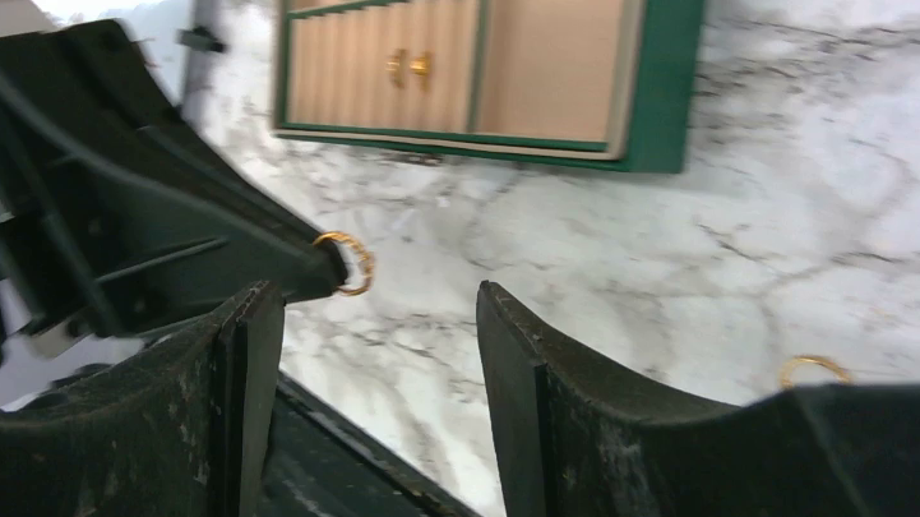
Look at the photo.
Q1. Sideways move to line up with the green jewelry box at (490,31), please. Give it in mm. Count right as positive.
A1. 46

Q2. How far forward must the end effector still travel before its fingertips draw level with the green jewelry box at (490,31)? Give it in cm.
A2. 13.5

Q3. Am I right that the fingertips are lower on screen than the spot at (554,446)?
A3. no

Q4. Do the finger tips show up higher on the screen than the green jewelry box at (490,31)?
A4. no

